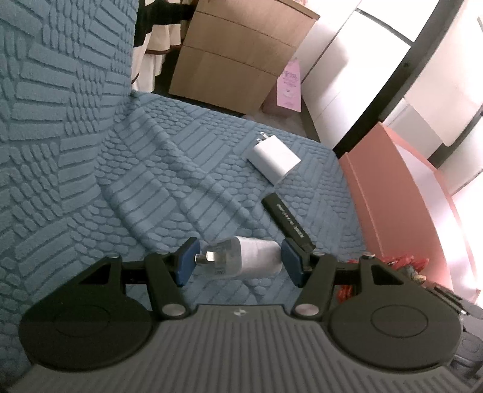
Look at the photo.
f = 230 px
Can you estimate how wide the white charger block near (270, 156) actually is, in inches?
2.0 in

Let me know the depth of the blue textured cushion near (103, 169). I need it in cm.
20.9 cm

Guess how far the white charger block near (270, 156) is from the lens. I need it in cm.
27.8 cm

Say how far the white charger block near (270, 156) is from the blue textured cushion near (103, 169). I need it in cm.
19.7 cm

